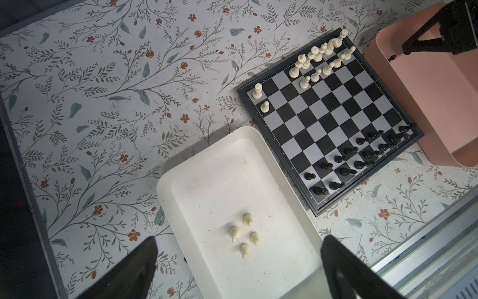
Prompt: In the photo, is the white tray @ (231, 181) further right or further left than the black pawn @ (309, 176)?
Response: Left.

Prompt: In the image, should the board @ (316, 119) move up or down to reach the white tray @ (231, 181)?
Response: Down.

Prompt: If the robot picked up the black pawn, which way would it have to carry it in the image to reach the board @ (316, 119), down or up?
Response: Up.

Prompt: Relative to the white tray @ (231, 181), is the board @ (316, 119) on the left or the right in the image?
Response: Right.

